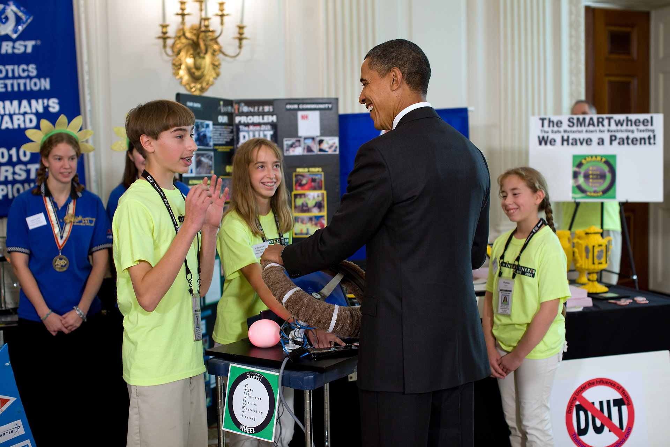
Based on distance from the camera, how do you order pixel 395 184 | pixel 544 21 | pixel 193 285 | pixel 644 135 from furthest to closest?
pixel 544 21
pixel 644 135
pixel 193 285
pixel 395 184

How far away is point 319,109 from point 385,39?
1.08 meters

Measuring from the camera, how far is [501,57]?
16.4 feet

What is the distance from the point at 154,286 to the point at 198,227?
0.22 m

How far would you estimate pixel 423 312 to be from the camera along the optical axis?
1.47 m

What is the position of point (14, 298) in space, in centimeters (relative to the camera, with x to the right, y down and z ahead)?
(-200, 46, 336)

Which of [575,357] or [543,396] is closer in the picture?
[543,396]

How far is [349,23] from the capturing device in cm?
480

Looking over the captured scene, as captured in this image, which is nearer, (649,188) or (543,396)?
(543,396)

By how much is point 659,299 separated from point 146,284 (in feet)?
9.83

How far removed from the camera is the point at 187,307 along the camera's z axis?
5.99 feet

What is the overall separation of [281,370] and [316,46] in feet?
12.4

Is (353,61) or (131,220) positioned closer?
(131,220)

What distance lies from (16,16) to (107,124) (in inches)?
37.7

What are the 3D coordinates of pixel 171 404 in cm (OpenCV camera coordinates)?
(-53, 59, 174)

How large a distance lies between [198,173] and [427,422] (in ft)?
9.49

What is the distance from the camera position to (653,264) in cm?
586

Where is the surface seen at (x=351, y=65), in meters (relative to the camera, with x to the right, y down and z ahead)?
(0.15, -1.41, 4.81)

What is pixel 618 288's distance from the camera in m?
3.60

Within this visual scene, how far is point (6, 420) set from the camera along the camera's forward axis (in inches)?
89.7

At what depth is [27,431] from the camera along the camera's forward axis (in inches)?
93.0

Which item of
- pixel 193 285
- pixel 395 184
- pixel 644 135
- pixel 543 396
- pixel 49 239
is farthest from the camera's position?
pixel 644 135

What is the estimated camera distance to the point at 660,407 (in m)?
2.79
